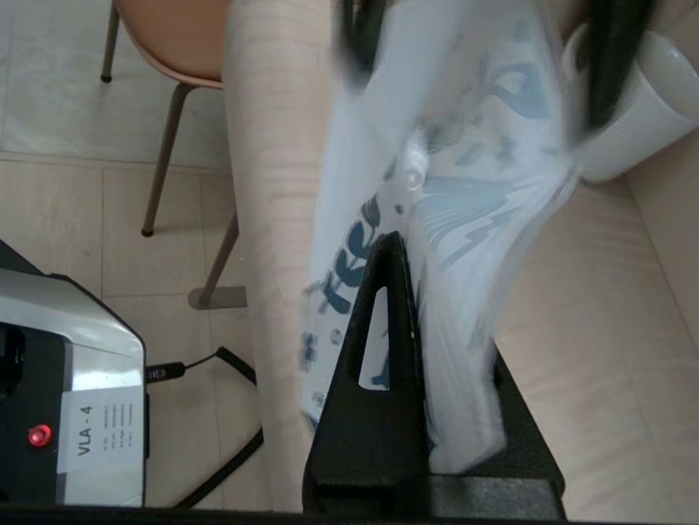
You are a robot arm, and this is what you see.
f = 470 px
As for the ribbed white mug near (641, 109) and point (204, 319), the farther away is point (204, 319).
